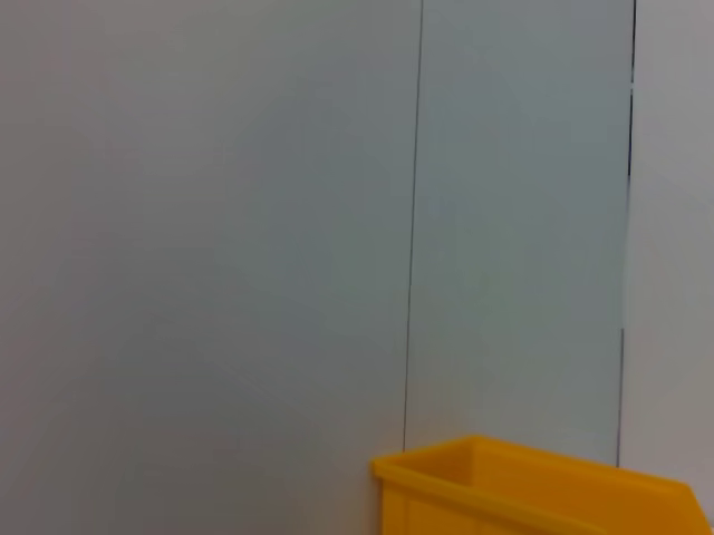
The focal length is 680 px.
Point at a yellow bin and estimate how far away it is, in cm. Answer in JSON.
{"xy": [536, 489], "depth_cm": 55.8}
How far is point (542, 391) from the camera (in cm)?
70.3
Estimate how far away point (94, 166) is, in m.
0.37
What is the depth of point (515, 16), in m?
0.65
